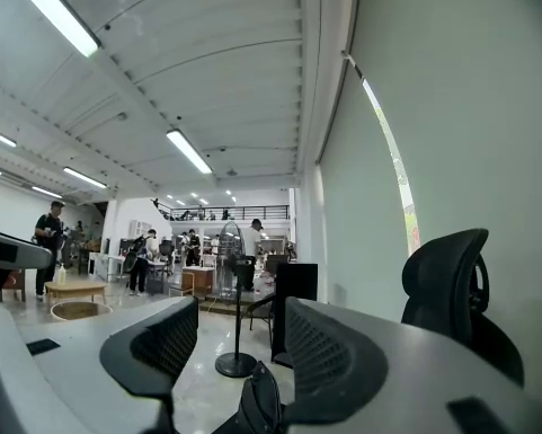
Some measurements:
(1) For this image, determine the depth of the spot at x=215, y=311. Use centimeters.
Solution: 303.4 cm
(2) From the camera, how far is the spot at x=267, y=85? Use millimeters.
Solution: 1709 mm
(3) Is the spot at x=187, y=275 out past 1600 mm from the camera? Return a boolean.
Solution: True
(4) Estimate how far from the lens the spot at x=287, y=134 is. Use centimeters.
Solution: 263.9 cm
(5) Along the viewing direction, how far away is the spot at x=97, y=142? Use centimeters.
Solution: 206.0 cm
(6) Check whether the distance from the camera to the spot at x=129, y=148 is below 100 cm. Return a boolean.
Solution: False
